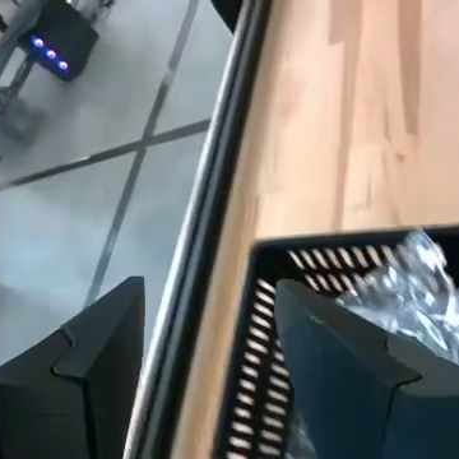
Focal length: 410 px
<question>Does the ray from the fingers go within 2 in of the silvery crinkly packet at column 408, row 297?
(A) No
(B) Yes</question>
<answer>A</answer>
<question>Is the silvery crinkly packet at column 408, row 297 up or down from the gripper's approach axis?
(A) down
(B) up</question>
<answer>A</answer>
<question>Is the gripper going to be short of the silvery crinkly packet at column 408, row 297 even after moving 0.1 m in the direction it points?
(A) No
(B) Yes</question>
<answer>A</answer>
